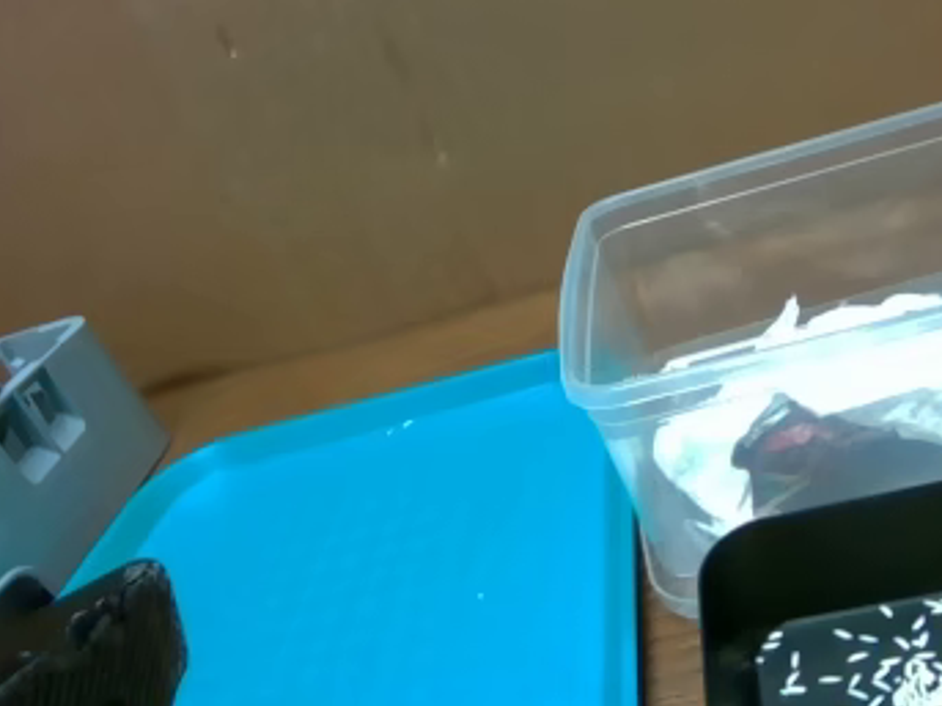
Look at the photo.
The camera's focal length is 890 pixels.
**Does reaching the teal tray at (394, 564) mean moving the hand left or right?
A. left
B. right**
A. left

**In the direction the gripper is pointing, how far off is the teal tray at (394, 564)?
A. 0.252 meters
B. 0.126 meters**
A. 0.252 meters

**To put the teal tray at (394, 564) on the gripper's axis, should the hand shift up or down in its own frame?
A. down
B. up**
A. down

